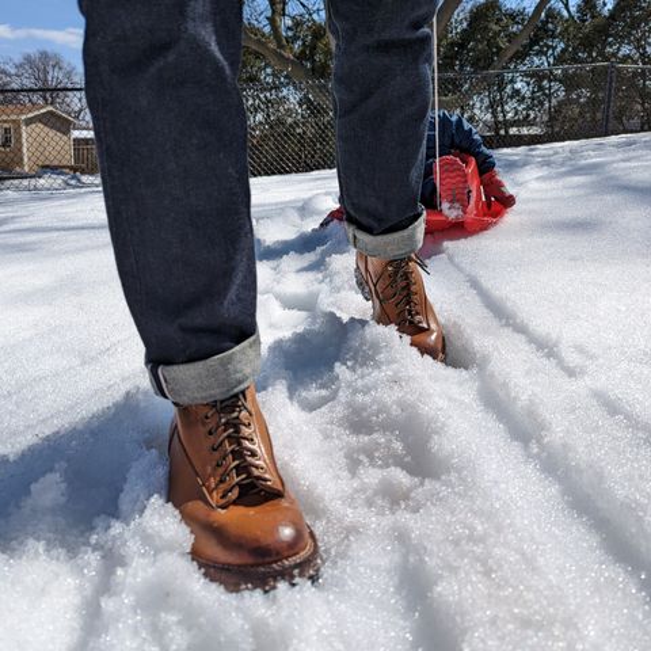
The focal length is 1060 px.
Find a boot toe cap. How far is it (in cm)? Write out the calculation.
Location: (247, 533)
Edges: (193, 532), (309, 533)
Size in the image = √((309 - 193)² + (533 - 532)²) = 116 px
Real size ≈ 11.0 cm
Depth = focal length × real size / size in the image = 1060 × 11.0 / 116 = 100.5 cm
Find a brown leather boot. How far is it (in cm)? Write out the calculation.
Location: (238, 497)
Edges: (200, 404), (273, 586)
Size in the image = √((273 - 200)² + (586 - 404)²) = 196 px
Real size ≈ 19.4 cm
Depth = focal length × real size / size in the image = 1060 × 19.4 / 196 = 104.9 cm
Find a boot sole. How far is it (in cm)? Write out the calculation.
Location: (266, 571)
Edges: (206, 578), (320, 563)
Size in the image = √((320 - 206)² + (578 - 563)²) = 115 px
Real size ≈ 10.6 cm
Depth = focal length × real size / size in the image = 1060 × 10.6 / 115 = 97.7 cm
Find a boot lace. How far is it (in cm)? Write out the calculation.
Location: (235, 449)
Edges: (229, 398), (239, 495)
Size in the image = √((239 - 229)² + (495 - 398)²) = 98 px
Real size ≈ 9.9 cm
Depth = focal length × real size / size in the image = 1060 × 9.9 / 98 = 107.1 cm
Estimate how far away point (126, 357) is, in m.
1.53
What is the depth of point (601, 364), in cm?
128.6
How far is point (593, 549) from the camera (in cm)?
97.5
